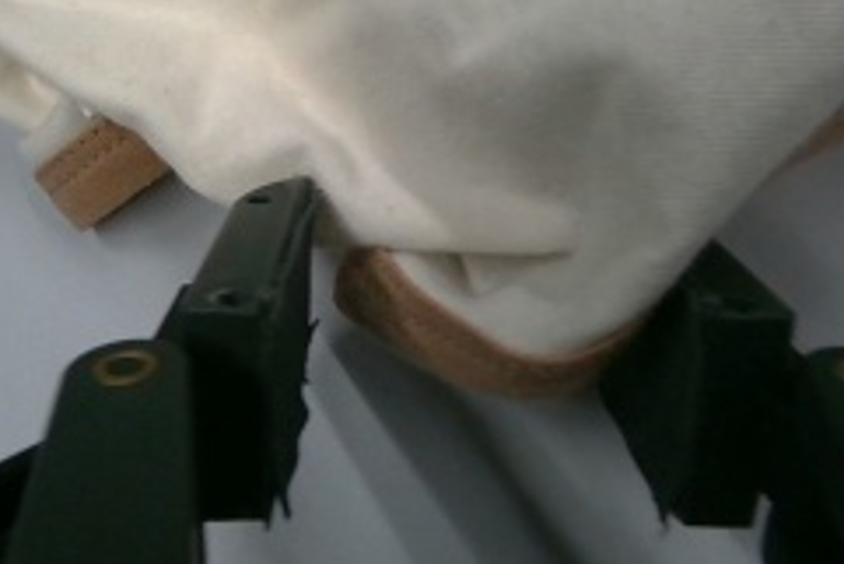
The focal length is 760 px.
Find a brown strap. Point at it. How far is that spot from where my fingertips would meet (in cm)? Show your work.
Where the fingertips would meet: pixel (433, 226), depth ~ 11.2 cm
Brown strap: pixel (110, 166), depth ~ 11.5 cm
Ahead = object depth - fingertip depth = 11.5 - 11.2 = 0.3 cm
Right of the fingertips ~ -4.9 cm
Down from the fingertips ~ -0.9 cm
Distance = sqrt(ahead**2 + right**2 + down**2) = sqrt(0.3**2 + (-4.9)**2 + (-0.9)**2) = 5.0 cm
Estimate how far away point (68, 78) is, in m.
0.109
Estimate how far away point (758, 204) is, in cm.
11.5
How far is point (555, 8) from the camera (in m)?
0.080
